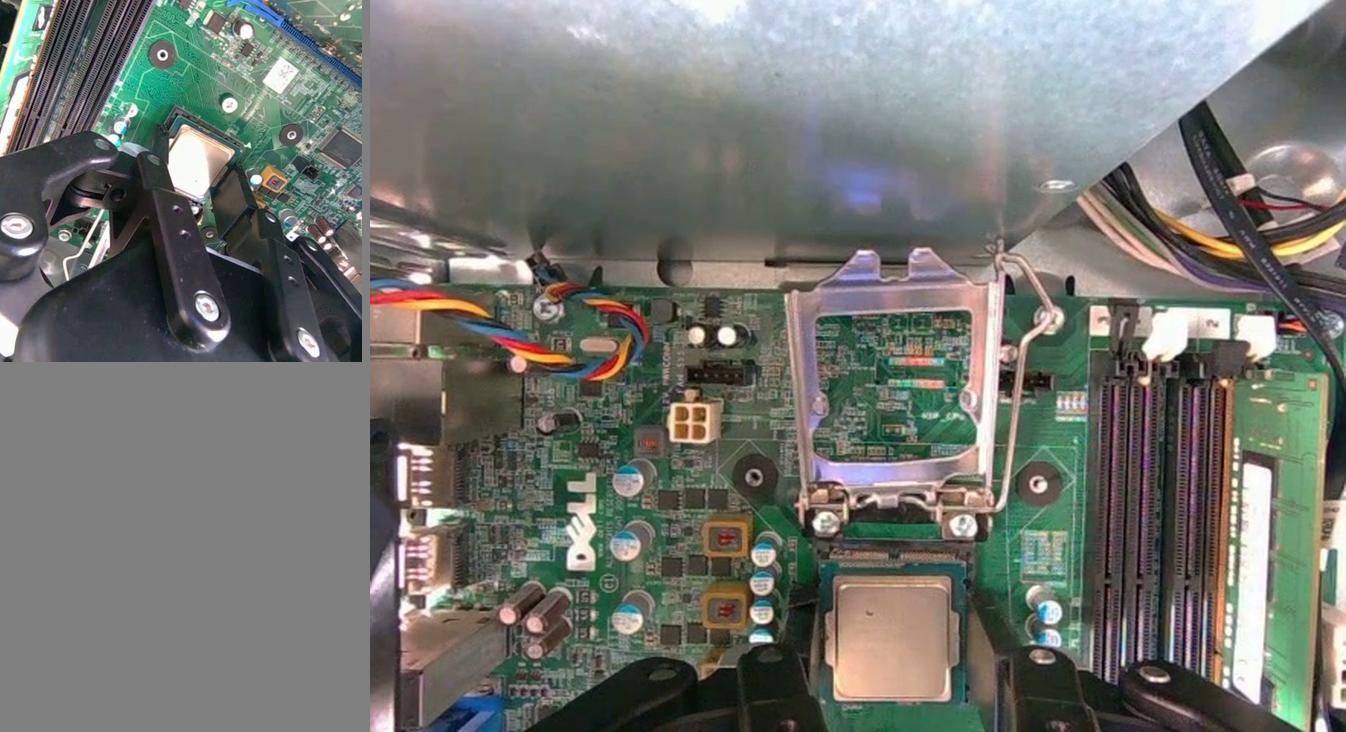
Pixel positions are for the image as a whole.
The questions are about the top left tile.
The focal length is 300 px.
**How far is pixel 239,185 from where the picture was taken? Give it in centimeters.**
Depth: 14 cm.

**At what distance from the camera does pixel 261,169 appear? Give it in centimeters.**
16 cm.

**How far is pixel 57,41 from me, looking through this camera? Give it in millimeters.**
The camera is 121 mm from pixel 57,41.

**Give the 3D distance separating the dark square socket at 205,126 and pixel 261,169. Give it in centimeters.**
I'd say 4 cm.

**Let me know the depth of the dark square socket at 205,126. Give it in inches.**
Maybe 6 in.

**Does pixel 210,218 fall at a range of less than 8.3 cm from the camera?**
No

